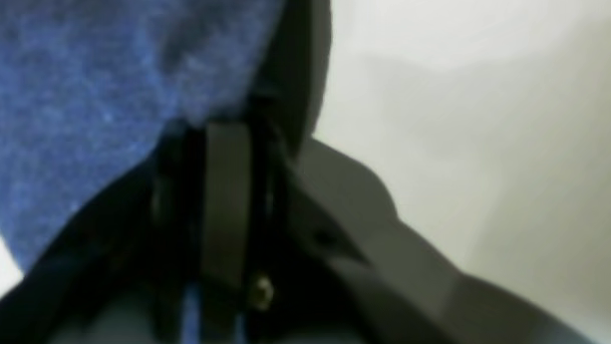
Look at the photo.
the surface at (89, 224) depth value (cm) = 8.2
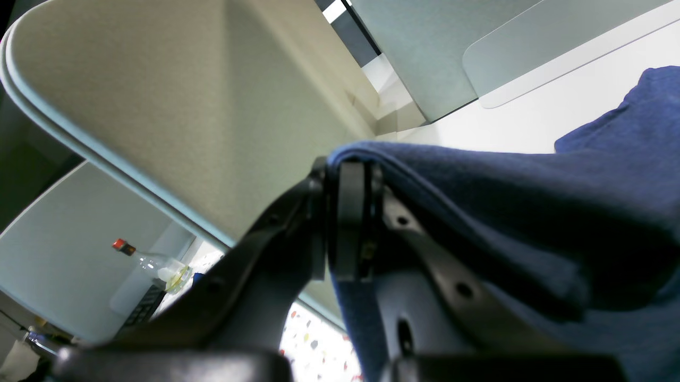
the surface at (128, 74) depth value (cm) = 24.9
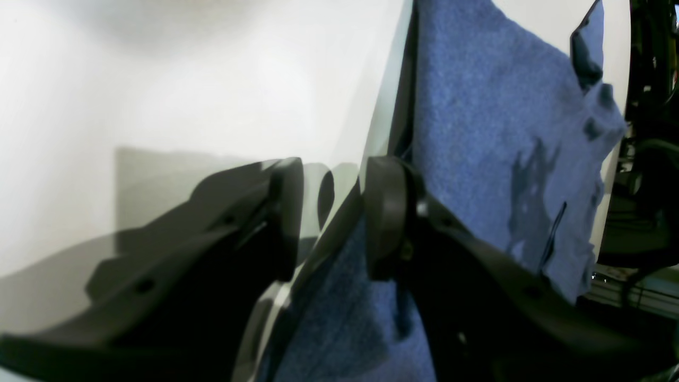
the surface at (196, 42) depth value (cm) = 9.3
